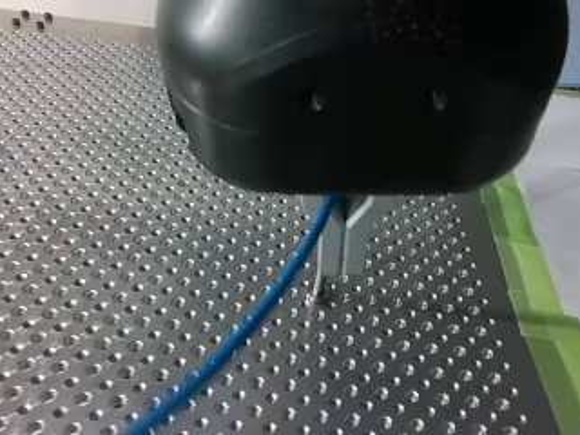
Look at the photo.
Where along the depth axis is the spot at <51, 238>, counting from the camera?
The distance from the camera to the spot at <51, 238> is 42.4 cm.

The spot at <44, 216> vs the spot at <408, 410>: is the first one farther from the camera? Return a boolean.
True

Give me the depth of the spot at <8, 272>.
From the look of it, the spot at <8, 272> is 39.1 cm from the camera.

